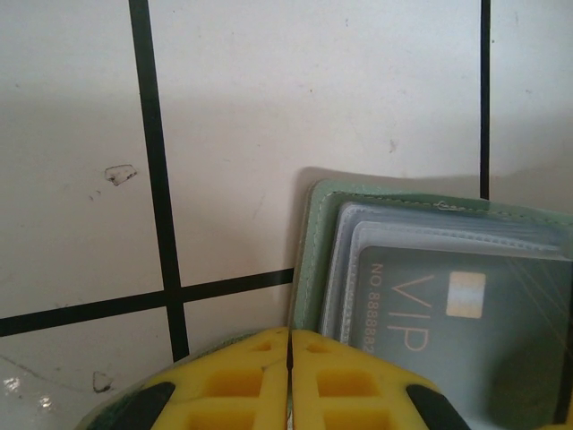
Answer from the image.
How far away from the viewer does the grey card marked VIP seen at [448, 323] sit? 4 in
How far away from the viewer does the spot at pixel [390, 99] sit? 4 in
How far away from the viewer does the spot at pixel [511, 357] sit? 4 in
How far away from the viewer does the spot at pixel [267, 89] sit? 3 in
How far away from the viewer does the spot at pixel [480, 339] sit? 4 in
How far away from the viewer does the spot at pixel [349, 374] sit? 3 in
